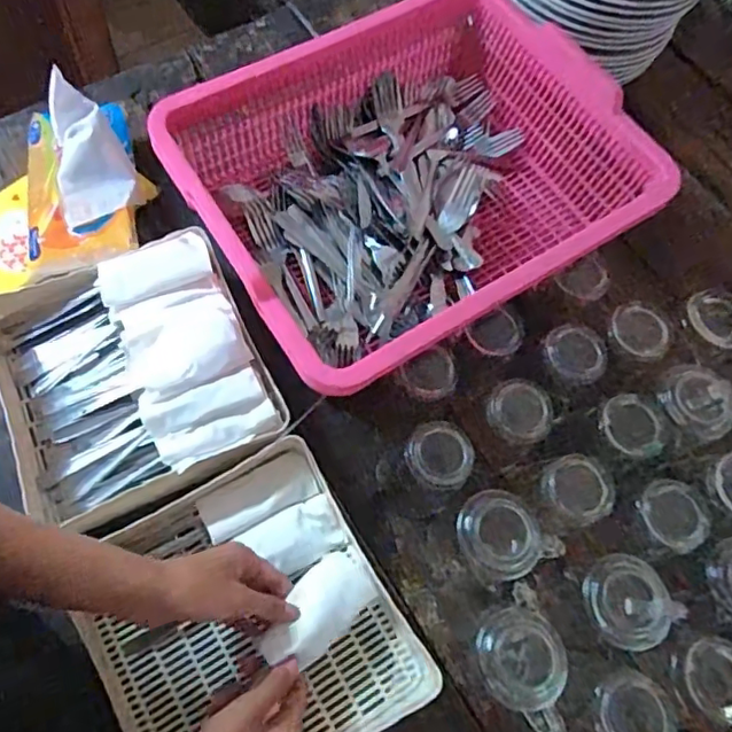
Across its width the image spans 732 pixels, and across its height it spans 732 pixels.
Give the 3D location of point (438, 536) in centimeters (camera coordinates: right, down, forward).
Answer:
(6.0, 14.5, 56.7)

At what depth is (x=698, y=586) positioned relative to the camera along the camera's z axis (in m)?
0.512

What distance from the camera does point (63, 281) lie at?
21.86 inches

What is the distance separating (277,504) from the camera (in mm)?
529

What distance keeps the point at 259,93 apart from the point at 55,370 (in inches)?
12.55

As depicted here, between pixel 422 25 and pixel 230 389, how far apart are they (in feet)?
1.394

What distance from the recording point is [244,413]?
0.514 metres

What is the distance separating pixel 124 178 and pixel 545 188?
0.422 metres

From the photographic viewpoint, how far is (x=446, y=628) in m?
0.544

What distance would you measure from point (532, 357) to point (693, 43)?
720 mm

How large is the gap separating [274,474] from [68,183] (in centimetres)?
33.1

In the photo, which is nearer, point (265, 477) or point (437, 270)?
point (265, 477)

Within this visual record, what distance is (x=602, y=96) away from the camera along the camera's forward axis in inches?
23.94

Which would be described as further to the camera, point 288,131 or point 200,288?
point 288,131

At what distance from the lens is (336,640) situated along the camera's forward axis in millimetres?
486

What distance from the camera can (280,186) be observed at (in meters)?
0.616

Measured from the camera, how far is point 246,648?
478 mm

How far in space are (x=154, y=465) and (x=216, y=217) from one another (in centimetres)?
20.8

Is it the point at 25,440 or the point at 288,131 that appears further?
the point at 288,131

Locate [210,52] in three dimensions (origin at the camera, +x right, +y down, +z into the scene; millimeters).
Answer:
(-188, -379, 734)

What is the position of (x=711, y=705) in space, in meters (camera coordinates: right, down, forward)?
(0.231, 0.227, 0.472)
